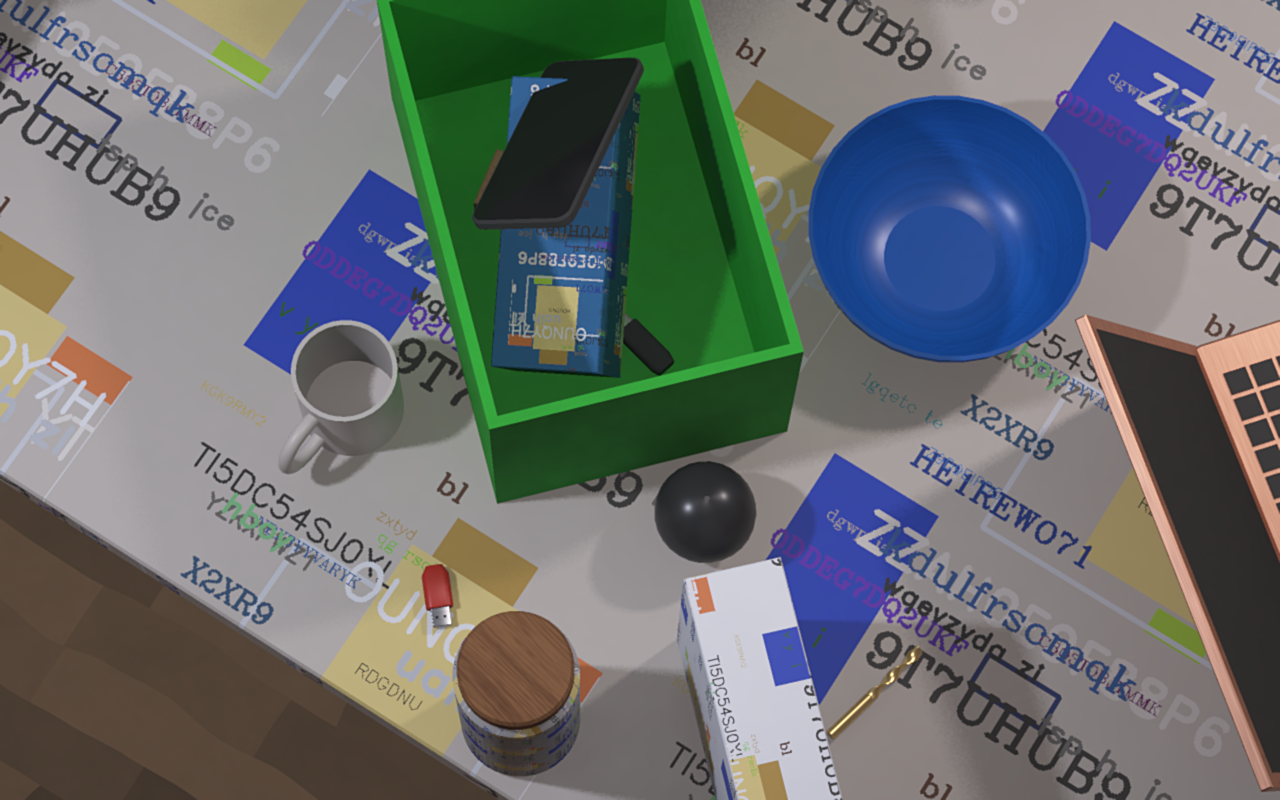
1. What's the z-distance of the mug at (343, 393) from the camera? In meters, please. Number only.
2.09
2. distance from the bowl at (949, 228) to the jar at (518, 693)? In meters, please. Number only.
0.48
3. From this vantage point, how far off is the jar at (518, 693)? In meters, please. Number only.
1.88
